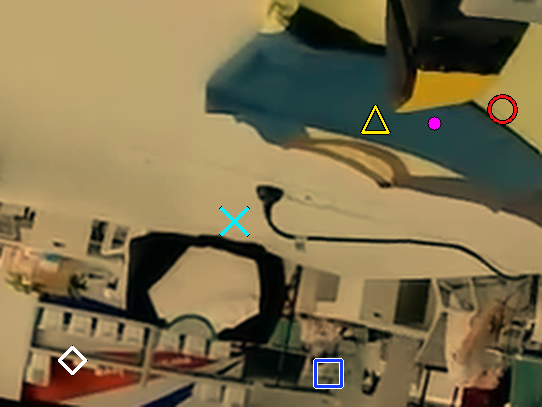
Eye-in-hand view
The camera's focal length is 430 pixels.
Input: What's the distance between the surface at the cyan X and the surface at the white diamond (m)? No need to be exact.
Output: about 4.66 m
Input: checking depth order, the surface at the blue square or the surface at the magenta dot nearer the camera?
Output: the surface at the magenta dot
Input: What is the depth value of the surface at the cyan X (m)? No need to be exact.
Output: about 0.85 m
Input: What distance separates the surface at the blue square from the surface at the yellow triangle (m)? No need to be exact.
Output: about 5.77 m
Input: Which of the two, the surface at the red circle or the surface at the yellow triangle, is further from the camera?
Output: the surface at the yellow triangle
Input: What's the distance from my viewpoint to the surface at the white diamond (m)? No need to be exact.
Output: about 4.49 m
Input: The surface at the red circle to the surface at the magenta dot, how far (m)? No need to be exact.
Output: about 0.06 m
